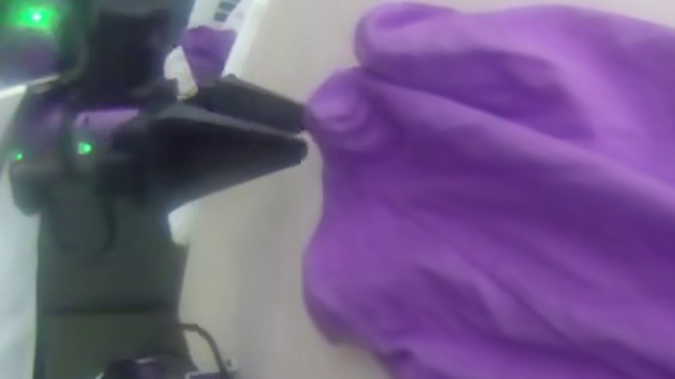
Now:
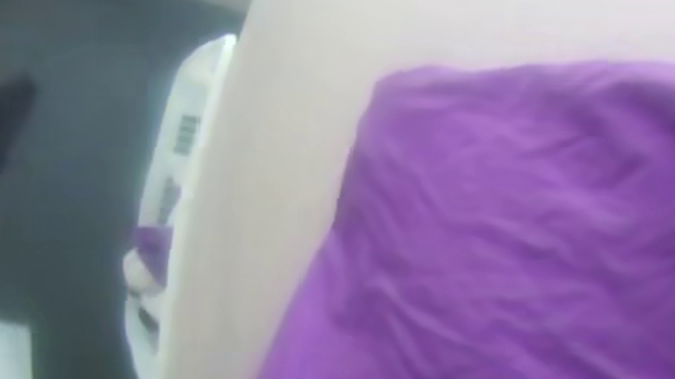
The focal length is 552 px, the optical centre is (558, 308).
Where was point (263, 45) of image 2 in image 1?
out of view
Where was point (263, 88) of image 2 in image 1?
out of view
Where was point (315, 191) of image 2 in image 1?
hidden
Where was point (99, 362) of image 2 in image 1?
hidden
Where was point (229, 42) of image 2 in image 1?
out of view
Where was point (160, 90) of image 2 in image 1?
out of view
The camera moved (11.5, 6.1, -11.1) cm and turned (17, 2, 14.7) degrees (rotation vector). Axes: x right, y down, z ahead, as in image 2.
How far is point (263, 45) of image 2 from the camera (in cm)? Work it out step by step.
Match in image 1: out of view, so can't triangulate
Depth by eye: about 52.6 cm
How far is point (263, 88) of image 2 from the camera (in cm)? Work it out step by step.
Match in image 1: out of view, so can't triangulate
Depth by eye: about 50.1 cm
